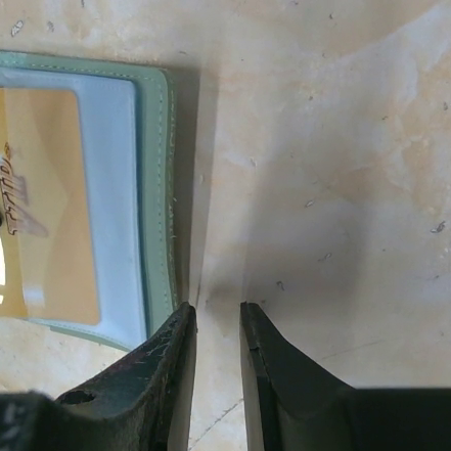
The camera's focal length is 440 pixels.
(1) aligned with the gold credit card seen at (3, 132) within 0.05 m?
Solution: No
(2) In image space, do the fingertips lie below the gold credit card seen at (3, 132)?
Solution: Yes
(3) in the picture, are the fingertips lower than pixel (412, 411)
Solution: No
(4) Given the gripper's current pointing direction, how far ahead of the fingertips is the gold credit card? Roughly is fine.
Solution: 0.04 m
